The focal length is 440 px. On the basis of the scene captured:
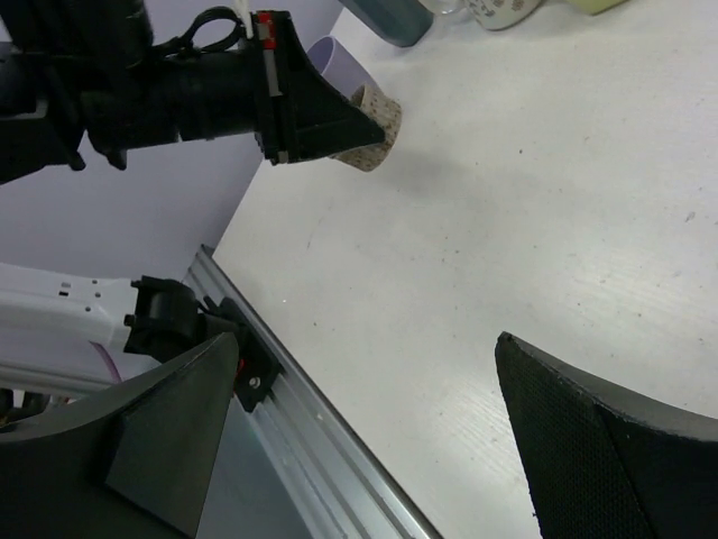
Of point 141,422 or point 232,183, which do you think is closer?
point 141,422

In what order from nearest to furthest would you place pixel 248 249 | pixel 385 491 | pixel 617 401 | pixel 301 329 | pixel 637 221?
pixel 617 401
pixel 637 221
pixel 385 491
pixel 301 329
pixel 248 249

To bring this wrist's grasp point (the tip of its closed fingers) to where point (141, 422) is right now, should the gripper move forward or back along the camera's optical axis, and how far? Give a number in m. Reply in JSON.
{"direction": "back", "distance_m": 0.064}

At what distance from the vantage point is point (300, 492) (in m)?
0.430

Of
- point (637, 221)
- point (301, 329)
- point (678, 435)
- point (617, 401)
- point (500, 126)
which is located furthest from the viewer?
point (301, 329)

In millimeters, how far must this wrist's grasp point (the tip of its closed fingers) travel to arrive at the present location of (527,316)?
211

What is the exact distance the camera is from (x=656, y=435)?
0.065m

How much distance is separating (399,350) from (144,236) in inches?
21.83

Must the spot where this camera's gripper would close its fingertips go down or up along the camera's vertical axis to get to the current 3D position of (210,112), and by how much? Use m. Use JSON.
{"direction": "up", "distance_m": 0.125}

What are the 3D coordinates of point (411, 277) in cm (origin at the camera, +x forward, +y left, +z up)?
(41.9, -4.1, -0.1)

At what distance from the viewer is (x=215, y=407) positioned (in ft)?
0.414

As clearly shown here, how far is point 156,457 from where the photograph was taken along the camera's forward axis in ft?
0.299

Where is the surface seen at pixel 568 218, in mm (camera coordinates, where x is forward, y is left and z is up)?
(326, -149, 43)

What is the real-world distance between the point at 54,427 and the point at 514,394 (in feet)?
0.362

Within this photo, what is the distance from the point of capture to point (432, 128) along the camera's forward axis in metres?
0.470

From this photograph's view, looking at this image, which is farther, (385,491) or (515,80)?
(515,80)

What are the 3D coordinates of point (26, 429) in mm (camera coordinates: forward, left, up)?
(64, 50, -22)

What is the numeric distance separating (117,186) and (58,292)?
323 millimetres

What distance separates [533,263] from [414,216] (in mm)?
145

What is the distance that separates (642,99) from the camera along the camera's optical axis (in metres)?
0.316

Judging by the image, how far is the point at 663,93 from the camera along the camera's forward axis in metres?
0.306

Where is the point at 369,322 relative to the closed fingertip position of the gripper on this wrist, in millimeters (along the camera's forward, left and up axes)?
(290, -3, -28)

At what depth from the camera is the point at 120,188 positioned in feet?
2.297

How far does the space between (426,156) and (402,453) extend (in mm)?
290

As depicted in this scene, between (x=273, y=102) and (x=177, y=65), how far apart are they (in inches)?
2.40

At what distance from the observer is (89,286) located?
0.452 m

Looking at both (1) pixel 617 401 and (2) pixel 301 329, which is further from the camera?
(2) pixel 301 329
